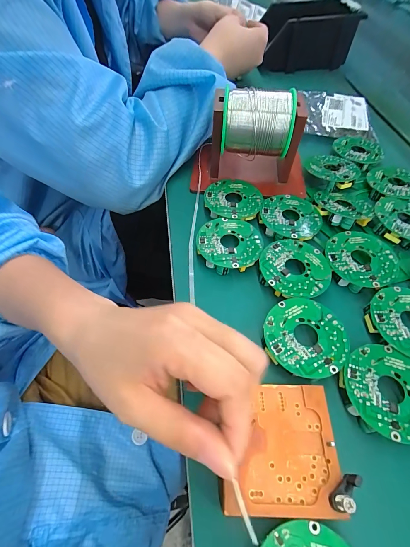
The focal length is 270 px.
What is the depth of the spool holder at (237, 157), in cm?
31.6
